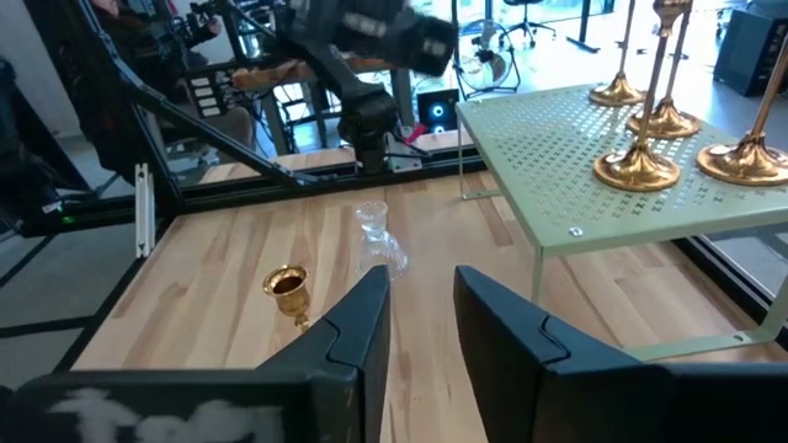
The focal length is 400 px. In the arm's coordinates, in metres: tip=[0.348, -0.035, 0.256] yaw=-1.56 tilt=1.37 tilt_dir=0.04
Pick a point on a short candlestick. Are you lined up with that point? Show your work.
Short candlestick: at (286, 292)
Spot straight below the gripper: below the picture
Error right in the picture ≈ -0.102 m
Error up in the picture ≈ 0.125 m
Picture right, in the arm's axes = (cos(yaw), sin(yaw)) = (cos(-1.56), sin(-1.56)) = (0.011, -1.000)
Picture up, in the arm's axes = (-sin(yaw), cos(yaw)) = (1.000, 0.011)
Move = error right × picture right + error up × picture up = -0.102 × (0.011, -1.000) + 0.125 × (1.000, 0.011) = (0.124, 0.103) m
Goal = tip + move = (0.348, -0.035) + (0.124, 0.103) = (0.472, 0.068) m
Distance to move = √(0.124² + 0.103²) = 0.161 m
Lined up (within 0.02 m)? 0.161 ≥ 0.02, so no
